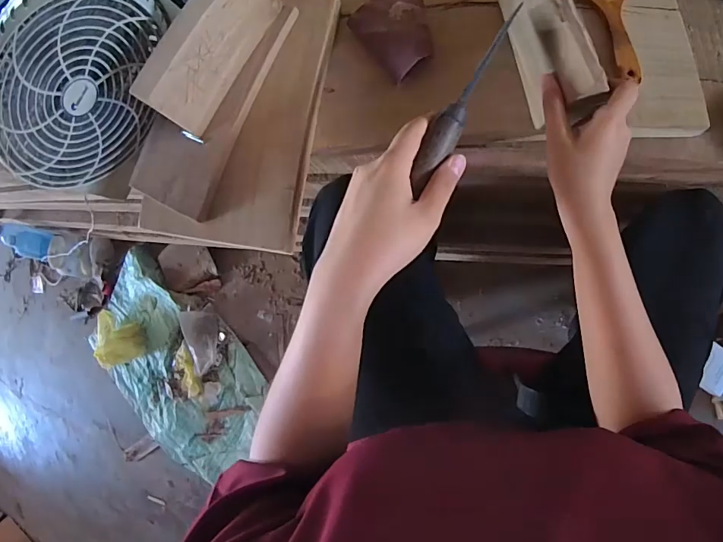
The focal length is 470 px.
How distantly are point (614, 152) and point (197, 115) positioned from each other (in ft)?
1.32

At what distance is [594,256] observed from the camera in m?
0.35

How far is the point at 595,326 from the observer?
36.0 centimetres

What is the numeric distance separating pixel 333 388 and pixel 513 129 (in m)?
0.29

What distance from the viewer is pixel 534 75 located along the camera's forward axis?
38.9cm

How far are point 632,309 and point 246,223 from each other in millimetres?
370

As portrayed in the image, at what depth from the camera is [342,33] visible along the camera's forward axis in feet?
1.57

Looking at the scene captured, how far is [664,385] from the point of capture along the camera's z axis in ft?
1.10

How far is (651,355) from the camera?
1.110ft

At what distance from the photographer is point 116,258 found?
137.8cm

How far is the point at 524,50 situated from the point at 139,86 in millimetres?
372

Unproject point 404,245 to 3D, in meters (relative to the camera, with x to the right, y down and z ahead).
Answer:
(0.031, -0.018, 0.330)

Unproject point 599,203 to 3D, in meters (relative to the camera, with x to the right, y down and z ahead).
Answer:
(0.194, -0.055, 0.344)

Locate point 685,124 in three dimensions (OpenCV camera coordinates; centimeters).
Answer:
(33.0, -15.3, 38.1)

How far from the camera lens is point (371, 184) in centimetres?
33.0

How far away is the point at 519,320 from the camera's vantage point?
1009 millimetres
